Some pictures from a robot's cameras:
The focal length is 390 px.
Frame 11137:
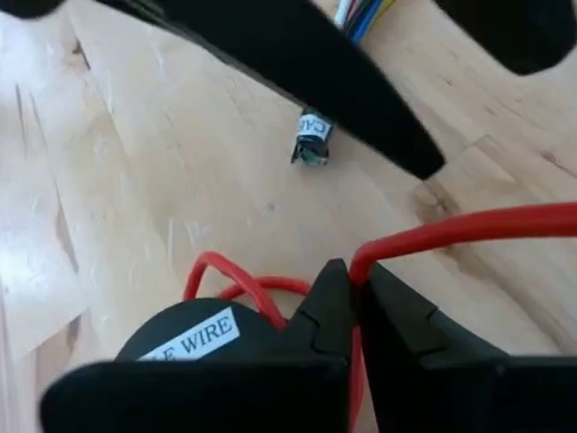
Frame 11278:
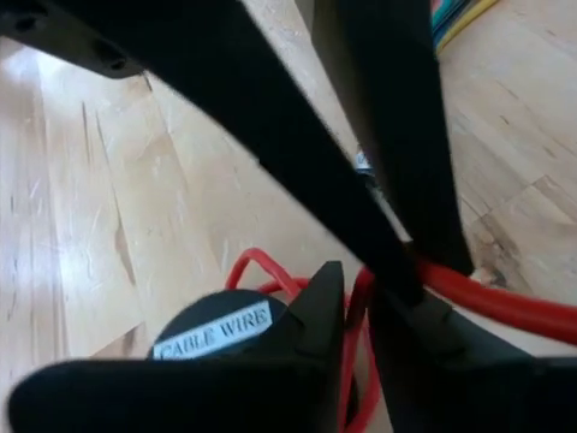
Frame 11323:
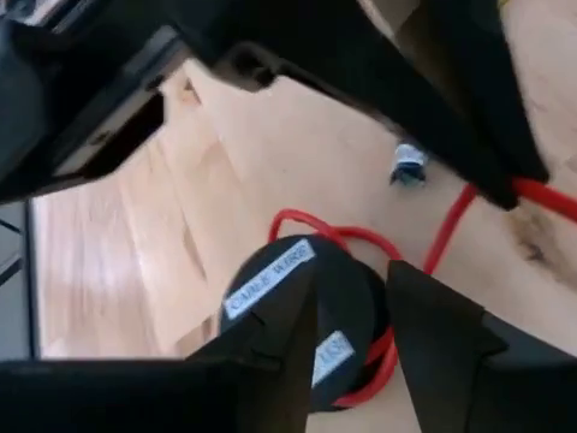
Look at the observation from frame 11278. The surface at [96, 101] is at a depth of 29 centimeters.
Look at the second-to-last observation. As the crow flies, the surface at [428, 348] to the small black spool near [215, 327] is 7 centimeters.
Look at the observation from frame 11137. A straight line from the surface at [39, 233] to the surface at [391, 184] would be 18 centimeters long.
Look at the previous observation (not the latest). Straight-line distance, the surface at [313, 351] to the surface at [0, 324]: 23 centimeters.
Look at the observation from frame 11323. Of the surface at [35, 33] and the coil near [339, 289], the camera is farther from the coil near [339, 289].
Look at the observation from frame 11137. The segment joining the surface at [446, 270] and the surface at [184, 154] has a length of 13 centimeters.
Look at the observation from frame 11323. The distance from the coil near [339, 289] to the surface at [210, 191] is 13 centimeters.
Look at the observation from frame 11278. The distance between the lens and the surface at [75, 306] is 21 centimeters.
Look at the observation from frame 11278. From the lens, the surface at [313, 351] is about 6 centimeters away.
